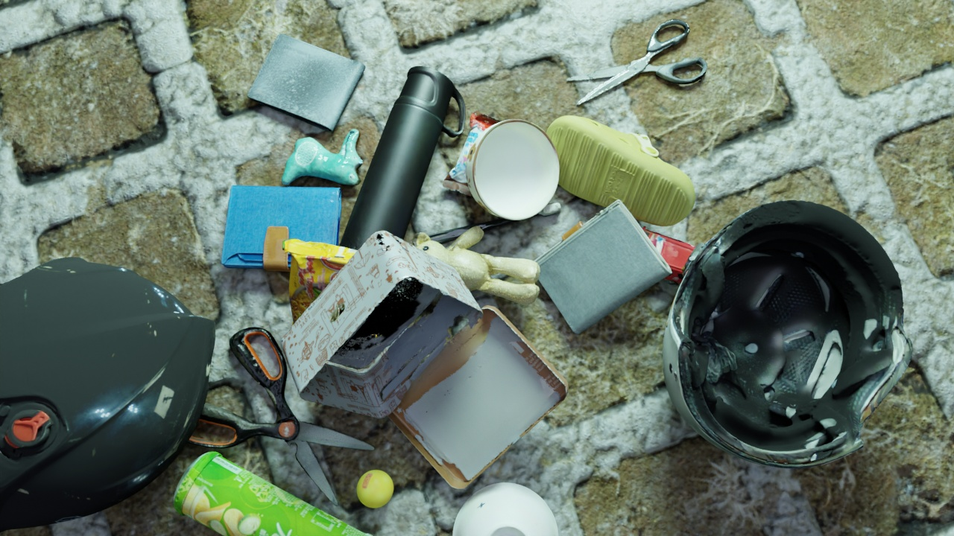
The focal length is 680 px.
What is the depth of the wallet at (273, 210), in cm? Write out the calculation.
Edges: (225, 225), (339, 224)
Real size ≈ 13.5 cm
Size in the image = √((339 - 225)² + (225 - 224)²) = 114 px
Distance = focal length × real size / size in the image = 680 × 13.5 / 114 = 80.5 cm
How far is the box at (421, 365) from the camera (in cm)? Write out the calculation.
Edges: (328, 282), (506, 452)
Real size ≈ 26.2 cm
Size in the image = √((506 - 328)² + (452 - 282)²) = 246 px
Distance = focal length × real size / size in the image = 680 × 26.2 / 246 = 72.4 cm
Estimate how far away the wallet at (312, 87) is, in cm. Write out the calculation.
Edges: (263, 63), (350, 98)
Real size ≈ 11.6 cm
Size in the image = √((350 - 263)² + (98 - 63)²) = 94 px
Distance = focal length × real size / size in the image = 680 × 11.6 / 94 = 83.9 cm
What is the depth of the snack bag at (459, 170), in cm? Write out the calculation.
Edges: (484, 114), (456, 191)
Real size ≈ 10.0 cm
Size in the image = √((484 - 456)² + (191 - 114)²) = 82 px
Distance = focal length × real size / size in the image = 680 × 10.0 / 82 = 82.9 cm
